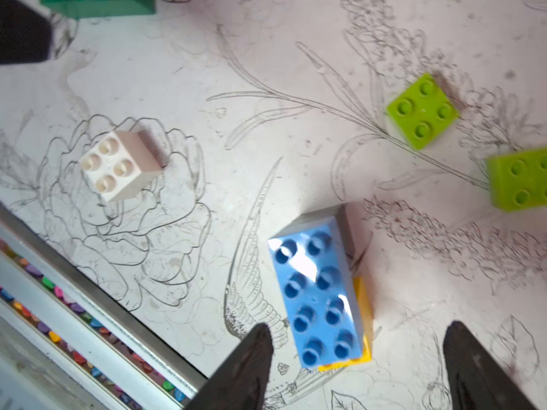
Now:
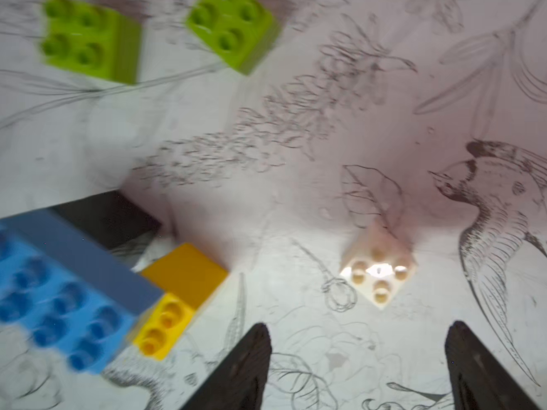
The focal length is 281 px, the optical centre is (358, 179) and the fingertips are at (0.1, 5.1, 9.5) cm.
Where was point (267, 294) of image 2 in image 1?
[386, 355]
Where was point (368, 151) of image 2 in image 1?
[536, 320]
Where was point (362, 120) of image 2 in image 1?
out of view
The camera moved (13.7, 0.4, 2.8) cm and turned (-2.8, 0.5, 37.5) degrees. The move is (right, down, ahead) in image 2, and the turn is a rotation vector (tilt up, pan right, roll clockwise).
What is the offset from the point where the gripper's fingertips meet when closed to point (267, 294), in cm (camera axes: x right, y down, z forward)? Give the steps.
Same point in image 1: (386, 355)
Lens distortion: small
With the camera's turn undone = (386, 355) rotated by (2.8, -0.5, -37.5) degrees = (477, 286)
Parallax in x = 477 − 267 = 210 px
Pixels from centre = 477 − 358 = 119 px
Depth = (focal length × move right − pixels from centre × move ahead) / parallax = (281 × 13.7 − 119 × 2.8) / 210 = (3849.7 − 333.2) / 210 = 3516.5 / 210 = 16.7 cm
Right of the camera ≈ -5.5 cm
Down from the camera ≈ 6.4 cm
Offset = (right, down, depth) − fingertips = (-5.5, 6.4, 16.7) − (0.1, 5.1, 9.5) = (-5.6, 1.3, 7.2) cm
Between the fingers? no
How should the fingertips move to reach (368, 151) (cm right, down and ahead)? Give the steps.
Same point in image 1: (536, 320)
Lens distortion: small
With the camera's turn undone = (536, 320) rotated by (2.8, -0.5, -37.5) degrees = (574, 171)
Parallax in x = 574 − 368 = 206 px
Pixels from centre = 574 − 358 = 216 px
Depth = (focal length × move right − pixels from centre × move ahead) / parallax = (281 × 13.7 − 216 × 2.8) / 206 = (3849.7 − 604.8) / 206 = 3244.9 / 206 = 15.8 cm
Right of the camera = (x − centre x) × depth / focal length = (368 − 358) × 15.8 / 281 = 0.6 cm
Down from the camera = (y − centre y) × depth / focal length = (151 − 179) × 15.8 / 281 = -1.6 cm
Offset = (right, down, depth) − fingertips = (0.6, -1.6, 15.8) − (0.1, 5.1, 9.5) = (0.5, -6.7, 6.3) cm
Between the fingers? no
